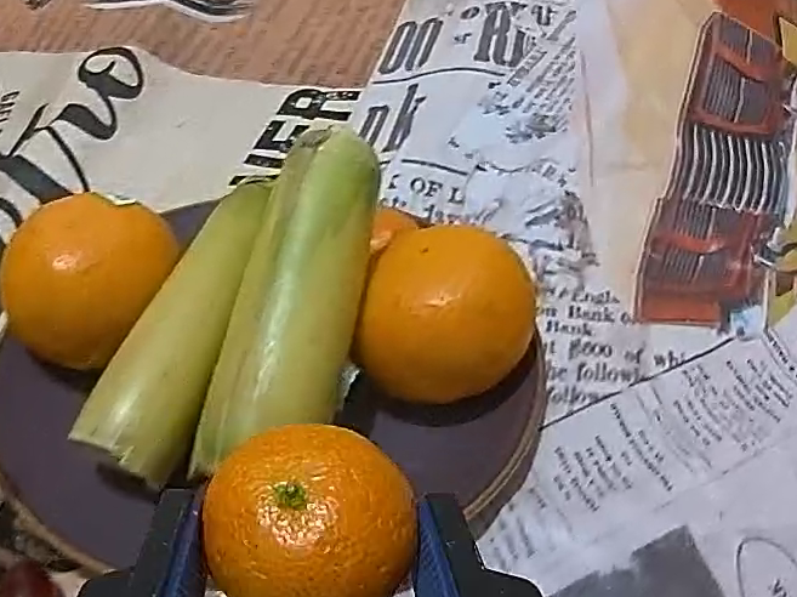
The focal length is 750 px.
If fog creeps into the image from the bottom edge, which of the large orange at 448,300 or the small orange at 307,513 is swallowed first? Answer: the small orange
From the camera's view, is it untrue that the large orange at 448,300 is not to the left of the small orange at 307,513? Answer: no
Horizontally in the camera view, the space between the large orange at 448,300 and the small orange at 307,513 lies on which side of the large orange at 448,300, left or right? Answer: left
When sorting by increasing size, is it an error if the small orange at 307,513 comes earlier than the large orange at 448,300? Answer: no
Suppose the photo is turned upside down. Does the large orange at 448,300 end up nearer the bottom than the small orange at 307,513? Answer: yes
